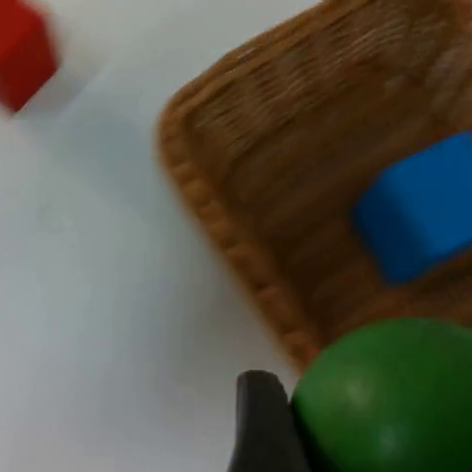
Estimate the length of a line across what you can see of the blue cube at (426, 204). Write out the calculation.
Actual span: about 5.1 cm
Opposite edges: (402, 160), (454, 254)
Apparent span = sqrt((454 - 402)^2 + (254 - 160)^2) = 107 px
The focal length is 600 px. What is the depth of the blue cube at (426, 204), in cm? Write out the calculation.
Depth = focal length * actual span / apparent span = 600 * 5.1 / 107 = 28.6 cm
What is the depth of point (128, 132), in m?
0.379
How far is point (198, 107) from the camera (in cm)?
31.6
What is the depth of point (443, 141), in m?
0.293
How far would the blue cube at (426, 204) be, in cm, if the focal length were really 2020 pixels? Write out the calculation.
Depth = focal length * actual span / apparent span = 2020 * 5.1 / 107 = 96.3 cm
